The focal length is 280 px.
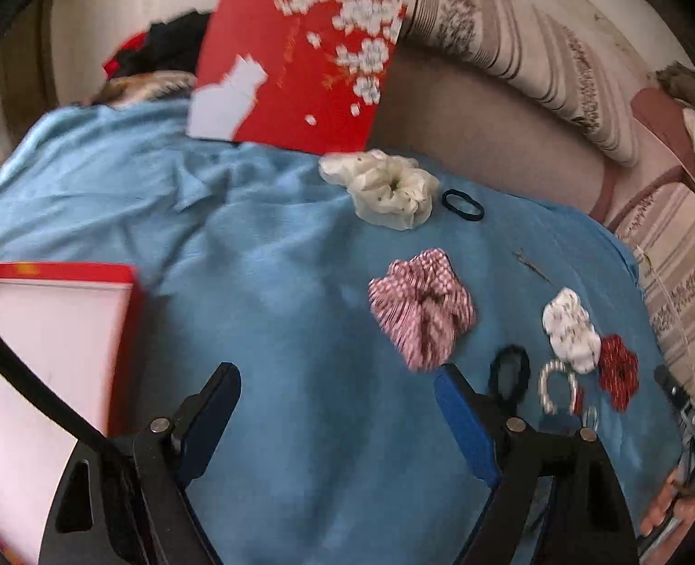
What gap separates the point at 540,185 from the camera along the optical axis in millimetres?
422

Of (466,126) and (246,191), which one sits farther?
(466,126)

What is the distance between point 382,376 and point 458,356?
0.064m

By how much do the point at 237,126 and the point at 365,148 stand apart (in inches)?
6.38

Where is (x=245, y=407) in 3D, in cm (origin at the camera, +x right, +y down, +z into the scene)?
(-5.9, 7.2, 14.4)

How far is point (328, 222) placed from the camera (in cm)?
24.1

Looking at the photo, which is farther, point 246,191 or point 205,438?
point 246,191

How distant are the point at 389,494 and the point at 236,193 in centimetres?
28.1

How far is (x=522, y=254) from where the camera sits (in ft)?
0.988

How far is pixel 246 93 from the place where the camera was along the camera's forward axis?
26.7 centimetres

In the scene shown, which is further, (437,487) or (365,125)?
(365,125)

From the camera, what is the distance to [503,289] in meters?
0.246

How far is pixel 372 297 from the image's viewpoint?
7.55 inches

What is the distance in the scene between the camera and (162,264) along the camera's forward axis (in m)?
0.186

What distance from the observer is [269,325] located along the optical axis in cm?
17.6

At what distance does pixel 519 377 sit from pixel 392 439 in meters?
0.123

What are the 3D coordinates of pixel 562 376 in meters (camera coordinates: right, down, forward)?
(0.217, 0.092, 0.209)

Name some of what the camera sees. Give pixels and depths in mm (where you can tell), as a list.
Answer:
- red box lid (295, 62): 249 mm
- pearl bracelet (558, 386)
- pink checked scrunchie (421, 306): 178 mm
- white dotted scrunchie (569, 329): 210 mm
- black hair tie (463, 199)
- open red tray (44, 332)
